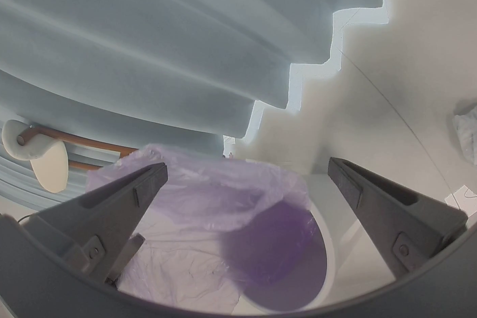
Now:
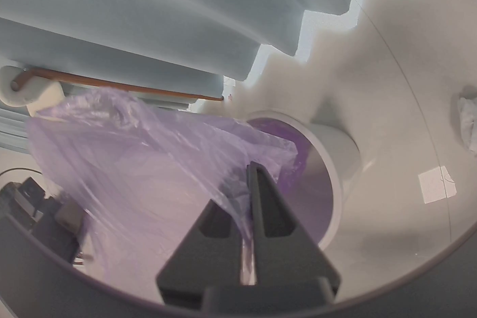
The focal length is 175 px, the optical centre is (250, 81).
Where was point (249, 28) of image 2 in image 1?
[237, 89]
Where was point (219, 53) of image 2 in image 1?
[215, 113]
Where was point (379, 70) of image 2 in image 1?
[369, 108]
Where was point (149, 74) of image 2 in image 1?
[149, 137]
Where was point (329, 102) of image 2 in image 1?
[326, 149]
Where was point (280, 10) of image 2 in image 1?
[266, 68]
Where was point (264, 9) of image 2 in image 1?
[250, 70]
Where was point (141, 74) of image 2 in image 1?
[142, 136]
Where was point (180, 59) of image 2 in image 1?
[177, 122]
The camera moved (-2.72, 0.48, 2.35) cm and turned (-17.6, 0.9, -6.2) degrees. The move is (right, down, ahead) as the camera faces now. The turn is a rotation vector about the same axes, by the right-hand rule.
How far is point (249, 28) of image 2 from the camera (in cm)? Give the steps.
Match in image 1: (237, 89)
Lens distortion: small
Without the rotation = (237, 89) rotated by (17.6, -0.9, 6.2) degrees = (236, 33)
Parallax in x = 236 - 249 = -13 px
Pixels from centre = 236 - 250 = -14 px
Depth = (focal length * move right - pixels from centre * move ahead) / parallax = (175 * (-2.72) - (-14) * 2.35) / (-13) = (-476 - (-32.9)) / (-13) = -443.1 / (-13) = 34.1 cm
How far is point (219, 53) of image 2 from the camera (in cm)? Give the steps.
Match in image 1: (215, 113)
Lens distortion: small
Without the rotation = (215, 113) rotated by (17.6, -0.9, 6.2) degrees = (212, 55)
Parallax in x = 212 - 219 = -7 px, too small to triangulate
Depth by eye: about 49.8 cm
